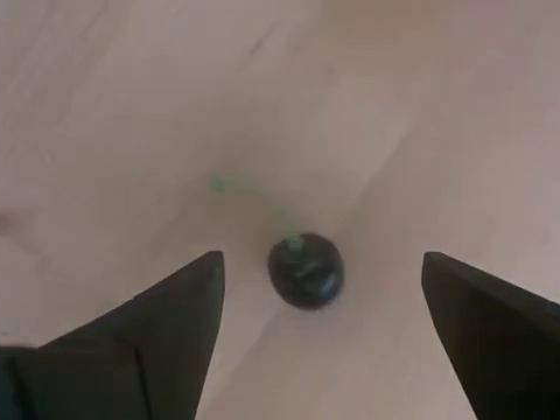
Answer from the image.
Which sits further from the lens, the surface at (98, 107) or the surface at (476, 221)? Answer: the surface at (476, 221)
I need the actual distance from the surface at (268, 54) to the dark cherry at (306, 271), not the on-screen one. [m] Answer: 0.072 metres
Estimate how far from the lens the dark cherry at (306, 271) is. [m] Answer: 0.130 metres
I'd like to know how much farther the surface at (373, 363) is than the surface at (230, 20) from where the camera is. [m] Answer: 0.030 metres
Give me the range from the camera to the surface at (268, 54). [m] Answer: 0.122 metres
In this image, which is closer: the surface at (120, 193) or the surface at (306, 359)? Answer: the surface at (120, 193)
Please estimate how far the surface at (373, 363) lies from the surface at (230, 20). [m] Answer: 0.133 metres
